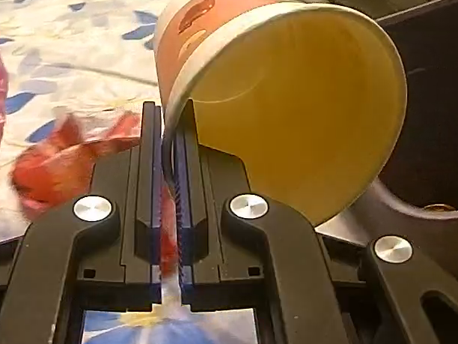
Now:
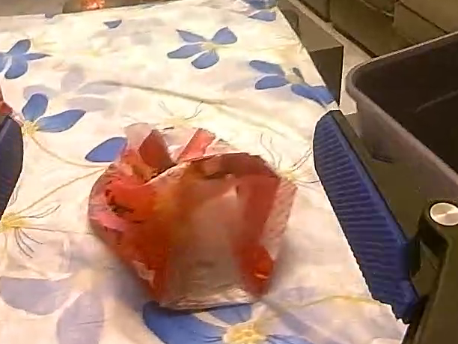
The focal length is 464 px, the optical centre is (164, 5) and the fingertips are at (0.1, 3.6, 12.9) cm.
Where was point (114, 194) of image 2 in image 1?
[17, 174]
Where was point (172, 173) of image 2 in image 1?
[65, 155]
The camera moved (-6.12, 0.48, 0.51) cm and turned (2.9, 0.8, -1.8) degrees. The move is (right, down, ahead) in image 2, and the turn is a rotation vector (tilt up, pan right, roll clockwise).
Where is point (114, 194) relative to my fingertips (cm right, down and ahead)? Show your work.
Match in image 1: (17, 174)
Lens distortion: too large to triangulate
Depth ≈ 21.6 cm
Right of the camera ≈ -2.5 cm
Down from the camera ≈ 9.4 cm
Offset = (right, down, depth) - fingertips = (-2.5, 9.4, 21.6) - (0.1, 3.6, 12.9) = (-2.6, 5.8, 8.7) cm
Between the fingers? no
